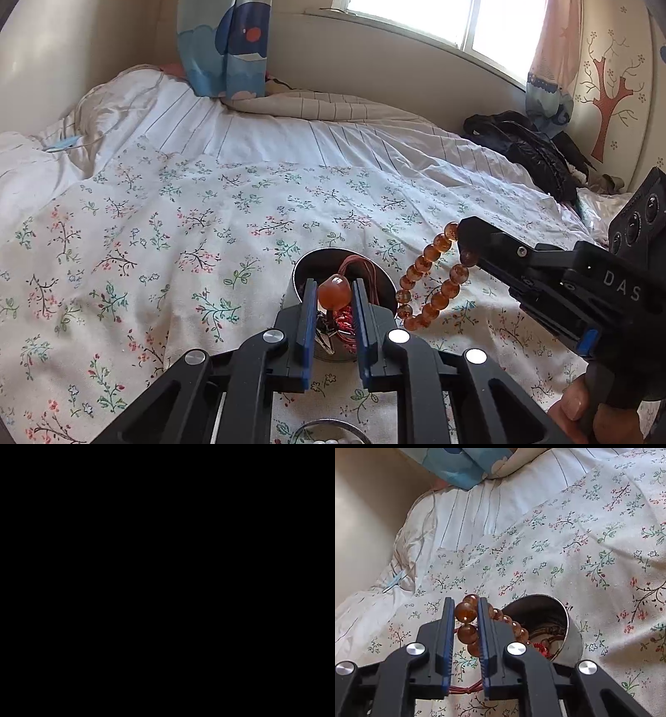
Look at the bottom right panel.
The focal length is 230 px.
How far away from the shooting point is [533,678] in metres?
0.070

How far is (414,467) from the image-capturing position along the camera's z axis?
114.8cm

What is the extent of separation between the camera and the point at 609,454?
1.353 ft

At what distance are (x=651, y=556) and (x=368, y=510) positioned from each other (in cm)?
108.3

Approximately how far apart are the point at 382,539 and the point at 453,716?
0.899 meters

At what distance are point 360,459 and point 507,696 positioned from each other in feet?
4.224

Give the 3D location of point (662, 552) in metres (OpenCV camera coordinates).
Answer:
(0.159, -0.021, 0.180)

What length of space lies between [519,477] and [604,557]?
0.586 meters

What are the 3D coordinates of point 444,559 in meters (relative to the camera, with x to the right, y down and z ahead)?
(-0.166, -0.067, 0.663)

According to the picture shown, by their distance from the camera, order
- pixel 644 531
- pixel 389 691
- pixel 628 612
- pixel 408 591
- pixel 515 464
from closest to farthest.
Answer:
pixel 389 691, pixel 628 612, pixel 644 531, pixel 408 591, pixel 515 464

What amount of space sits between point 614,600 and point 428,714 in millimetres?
266

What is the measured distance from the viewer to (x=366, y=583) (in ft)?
2.703

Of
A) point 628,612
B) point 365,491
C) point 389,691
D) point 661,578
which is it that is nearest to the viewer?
point 389,691

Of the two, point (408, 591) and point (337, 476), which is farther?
point (337, 476)

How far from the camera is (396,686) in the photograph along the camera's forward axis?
6.0cm

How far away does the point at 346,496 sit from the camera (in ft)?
2.694

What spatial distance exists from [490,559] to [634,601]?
0.345 m

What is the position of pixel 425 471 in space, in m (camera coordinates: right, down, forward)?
(-0.418, -0.629, 1.147)

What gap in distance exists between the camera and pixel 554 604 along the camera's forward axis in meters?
0.239

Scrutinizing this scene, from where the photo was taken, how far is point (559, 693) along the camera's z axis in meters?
0.074

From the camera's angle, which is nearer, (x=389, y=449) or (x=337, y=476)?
(x=337, y=476)

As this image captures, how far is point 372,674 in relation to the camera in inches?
2.74

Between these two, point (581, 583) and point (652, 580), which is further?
point (581, 583)
